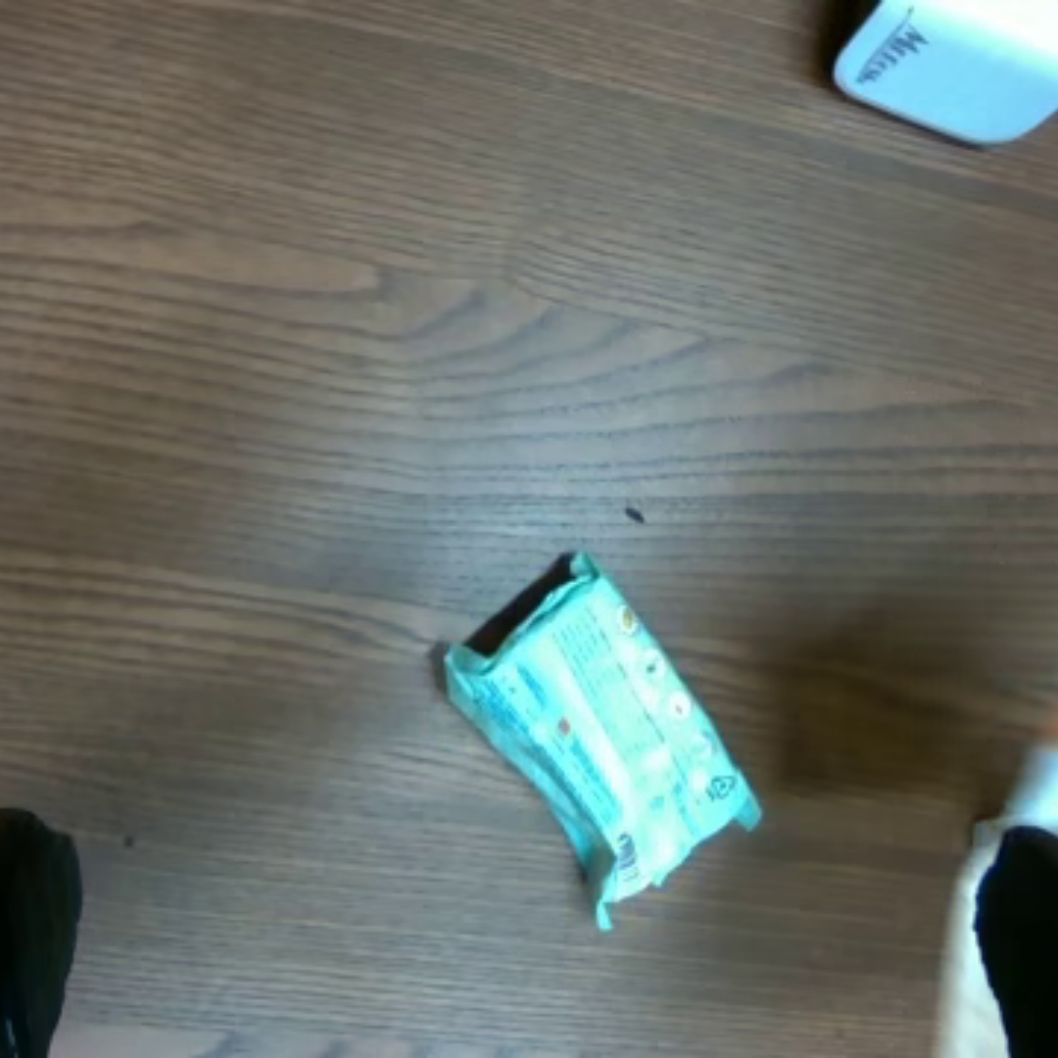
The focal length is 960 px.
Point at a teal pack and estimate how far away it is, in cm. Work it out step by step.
Location: (580, 703)
Edge pixels: (520, 622), (680, 862)
Apparent size = √((680 - 520)² + (862 - 622)²) = 288 px
True size ≈ 10.9 cm
Depth = focal length · true size / apparent size = 960 · 10.9 / 288 = 36.3 cm
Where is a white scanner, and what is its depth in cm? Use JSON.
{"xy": [971, 69], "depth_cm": 35.8}
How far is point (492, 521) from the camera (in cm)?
36.2
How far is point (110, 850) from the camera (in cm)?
33.5
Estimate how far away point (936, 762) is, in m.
0.398
